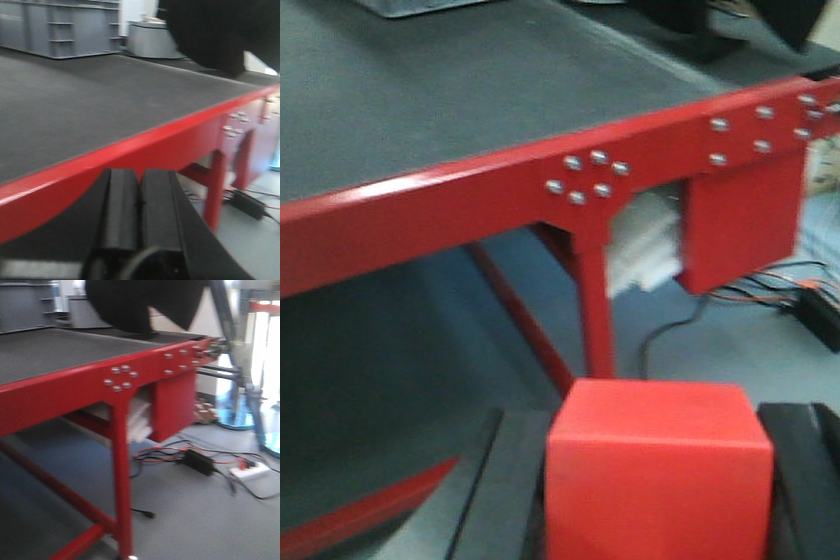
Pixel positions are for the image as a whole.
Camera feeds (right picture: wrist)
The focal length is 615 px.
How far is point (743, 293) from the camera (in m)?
1.75
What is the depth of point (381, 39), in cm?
117.6
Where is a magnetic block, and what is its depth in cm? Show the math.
Pixel: (655, 500)
Endpoints: (544, 489), (771, 492)
Size in the image = √((771 − 544)² + (492 − 489)²) = 227 px
Physical size ≈ 3.5 cm
Depth = focal length × physical size ÷ size in the image = 615 × 3.5 ÷ 227 = 9.5 cm
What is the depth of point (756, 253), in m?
1.15
